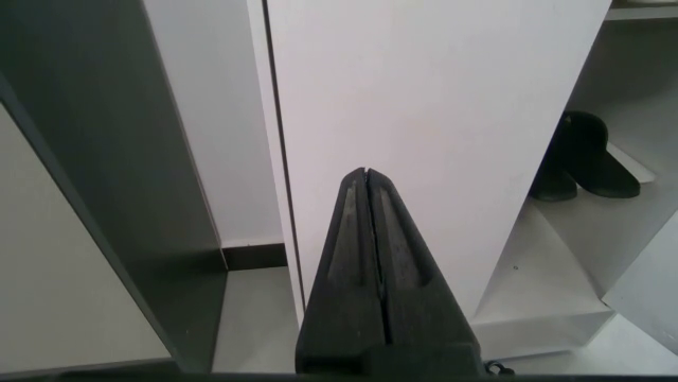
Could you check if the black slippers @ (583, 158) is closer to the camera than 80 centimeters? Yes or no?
Yes
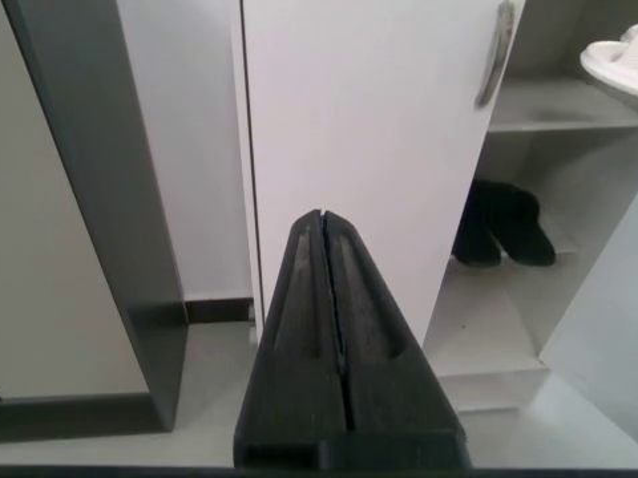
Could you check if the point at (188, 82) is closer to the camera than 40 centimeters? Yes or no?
No
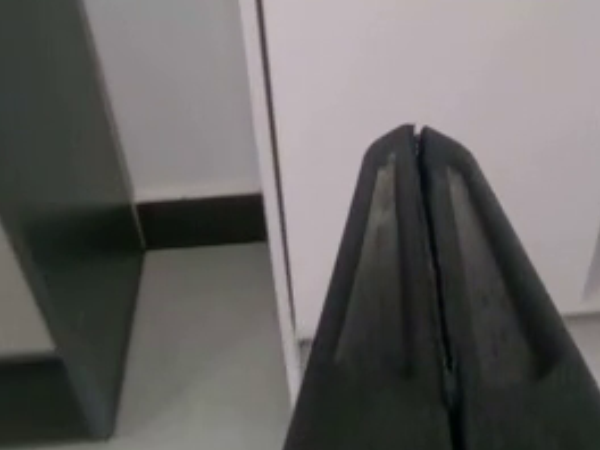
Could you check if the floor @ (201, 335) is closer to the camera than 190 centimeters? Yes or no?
Yes
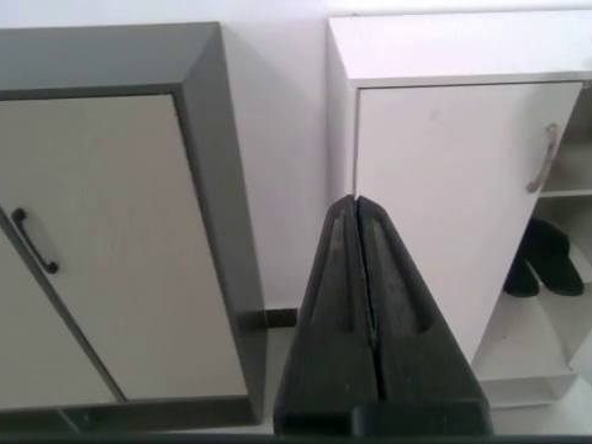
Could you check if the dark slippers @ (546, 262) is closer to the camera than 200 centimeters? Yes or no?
Yes
